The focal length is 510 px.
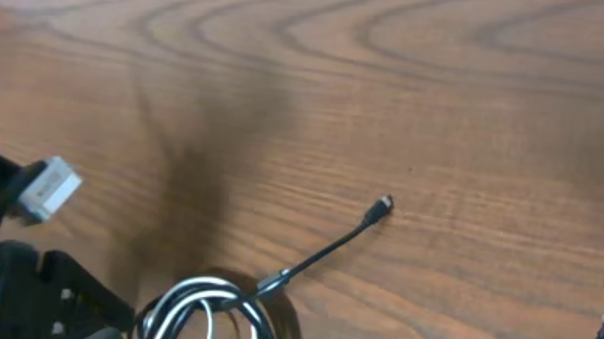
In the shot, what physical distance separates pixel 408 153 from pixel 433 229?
0.065 meters

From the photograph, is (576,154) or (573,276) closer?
(573,276)

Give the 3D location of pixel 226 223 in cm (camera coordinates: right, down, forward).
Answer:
(-6.1, 4.5, 42.4)

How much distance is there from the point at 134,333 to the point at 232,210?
12.0cm

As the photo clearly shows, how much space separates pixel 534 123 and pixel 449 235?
3.95 inches

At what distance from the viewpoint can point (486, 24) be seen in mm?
398

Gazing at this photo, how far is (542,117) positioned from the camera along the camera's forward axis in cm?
34.2

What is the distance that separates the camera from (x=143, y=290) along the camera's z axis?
0.431 metres

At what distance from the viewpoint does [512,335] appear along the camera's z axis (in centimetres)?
28.9

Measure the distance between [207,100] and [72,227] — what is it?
0.179 metres

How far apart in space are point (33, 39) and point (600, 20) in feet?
2.190

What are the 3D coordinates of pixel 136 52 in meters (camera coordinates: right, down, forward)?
(-0.183, -0.131, 0.589)

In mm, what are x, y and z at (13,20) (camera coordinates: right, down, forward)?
(-400, -207, 752)

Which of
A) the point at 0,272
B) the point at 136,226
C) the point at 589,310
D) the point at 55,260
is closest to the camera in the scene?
the point at 589,310

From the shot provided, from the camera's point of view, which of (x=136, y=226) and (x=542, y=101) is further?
(x=136, y=226)

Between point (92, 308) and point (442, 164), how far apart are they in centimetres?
26.2

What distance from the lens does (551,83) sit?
351 millimetres

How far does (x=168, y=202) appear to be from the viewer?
18.21 inches

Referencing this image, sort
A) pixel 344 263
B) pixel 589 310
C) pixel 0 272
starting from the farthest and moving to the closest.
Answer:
pixel 344 263 → pixel 0 272 → pixel 589 310

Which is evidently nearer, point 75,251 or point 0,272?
point 0,272

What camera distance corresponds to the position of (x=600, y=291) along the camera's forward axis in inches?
10.95

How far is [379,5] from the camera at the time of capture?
45.9cm

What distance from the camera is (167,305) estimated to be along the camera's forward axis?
15.31 inches
